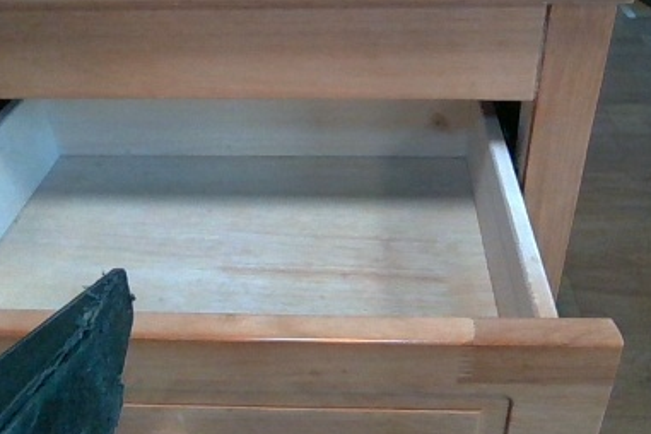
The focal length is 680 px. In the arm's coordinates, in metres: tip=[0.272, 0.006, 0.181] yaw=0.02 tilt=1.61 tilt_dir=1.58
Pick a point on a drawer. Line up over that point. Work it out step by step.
Drawer: pixel (308, 433)
Spot straight below the gripper: below the picture
Gap right in the picture ≈ -0.029 m
Gap up in the picture ≈ 0.116 m
Picture right, in the arm's axes = (cos(yaw), sin(yaw)) = (cos(0.02), sin(0.02)) = (1.000, 0.020)
Picture up, in the arm's axes = (-sin(yaw), cos(yaw)) = (-0.020, 1.000)
Move = gap right × picture right + gap up × picture up = -0.029 × (1.000, 0.020) + 0.116 × (-0.020, 1.000) = (-0.031, 0.115) m
Goal = tip + move = (0.272, 0.006) + (-0.031, 0.115) = (0.241, 0.121) m
Length of the move = √((-0.031)² + 0.115²) = 0.119 m
Lined up before moving (within 0.02 m)? 0.119 ≥ 0.02, so no
